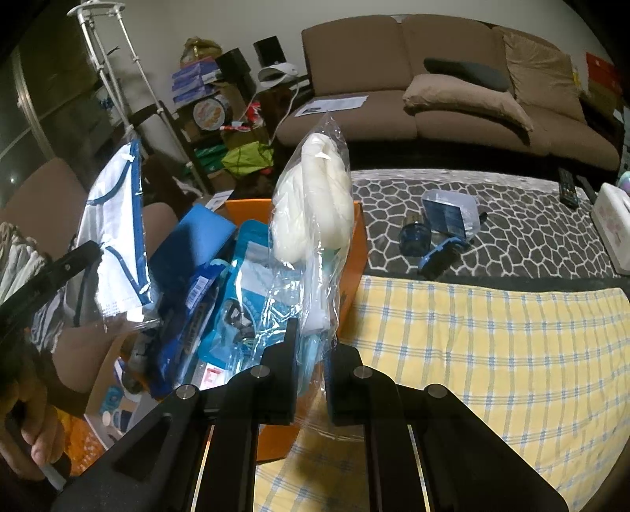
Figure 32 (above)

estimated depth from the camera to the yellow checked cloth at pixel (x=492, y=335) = 0.216 metres
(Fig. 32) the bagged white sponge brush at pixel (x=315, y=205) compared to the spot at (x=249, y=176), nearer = the bagged white sponge brush at pixel (x=315, y=205)
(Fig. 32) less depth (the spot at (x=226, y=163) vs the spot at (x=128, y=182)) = the spot at (x=128, y=182)
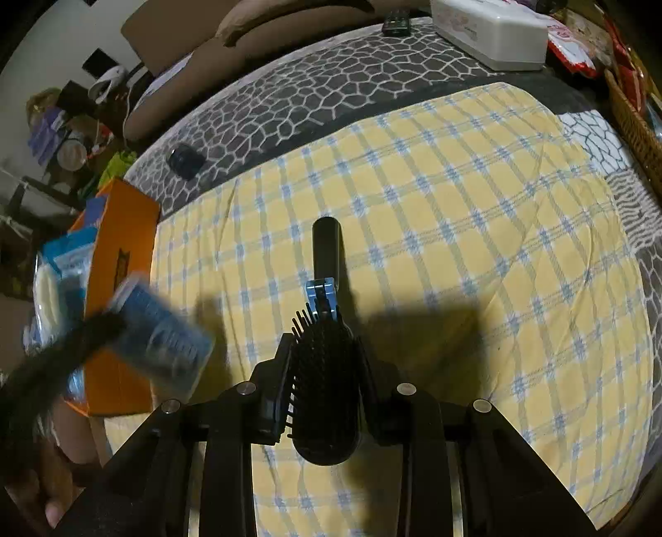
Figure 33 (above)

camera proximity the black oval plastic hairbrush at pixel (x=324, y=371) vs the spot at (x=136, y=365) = the black oval plastic hairbrush at pixel (x=324, y=371)
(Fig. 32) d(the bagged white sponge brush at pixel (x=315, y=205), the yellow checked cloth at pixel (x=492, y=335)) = 0.259 metres
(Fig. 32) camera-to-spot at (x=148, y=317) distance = 0.149 metres
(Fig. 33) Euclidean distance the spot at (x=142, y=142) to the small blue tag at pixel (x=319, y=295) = 1.190 metres
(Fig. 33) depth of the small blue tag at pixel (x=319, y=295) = 0.134 metres
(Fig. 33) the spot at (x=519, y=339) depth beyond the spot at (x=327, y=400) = 0.041 metres
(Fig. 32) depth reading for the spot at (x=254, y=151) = 1.129 metres
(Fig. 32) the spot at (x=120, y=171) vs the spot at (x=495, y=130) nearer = the spot at (x=120, y=171)
